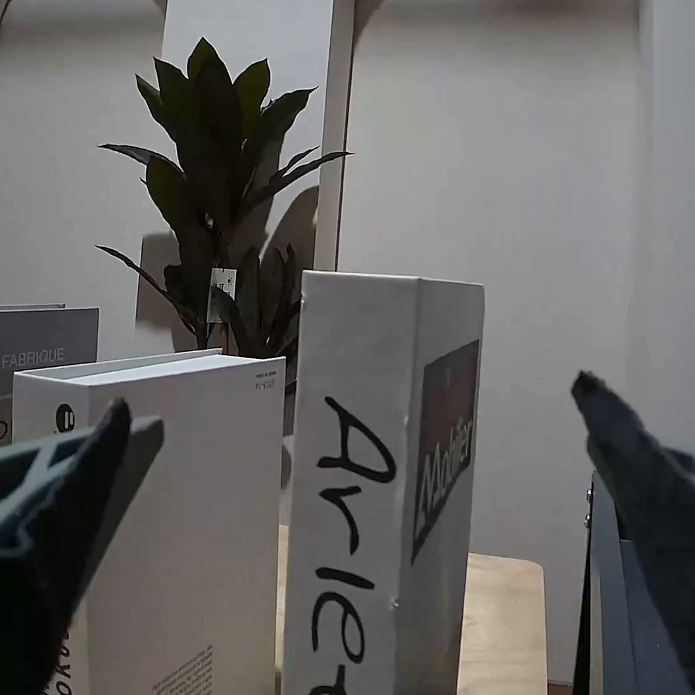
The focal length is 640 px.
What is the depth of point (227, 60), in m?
1.694
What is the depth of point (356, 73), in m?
1.822
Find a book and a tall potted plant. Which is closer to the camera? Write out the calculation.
Book: at (391, 348), depth ≈ 20.1 cm
Tall potted plant: at (210, 194), depth ≈ 142.9 cm
Depths: 20.1 < 142.9
Answer: book
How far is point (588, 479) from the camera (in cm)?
159.7
